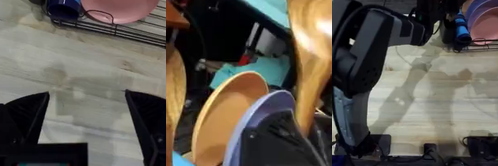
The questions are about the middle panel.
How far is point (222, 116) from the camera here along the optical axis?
1.467ft

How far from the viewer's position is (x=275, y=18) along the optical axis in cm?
138.6

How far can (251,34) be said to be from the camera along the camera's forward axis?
2.111 meters

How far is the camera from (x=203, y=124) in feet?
1.336

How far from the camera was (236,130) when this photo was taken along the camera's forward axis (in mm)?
357

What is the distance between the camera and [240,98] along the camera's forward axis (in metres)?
0.477

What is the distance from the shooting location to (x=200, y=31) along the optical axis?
1854 millimetres

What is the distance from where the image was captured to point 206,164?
16.63 inches

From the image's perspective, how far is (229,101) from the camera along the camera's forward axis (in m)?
0.458
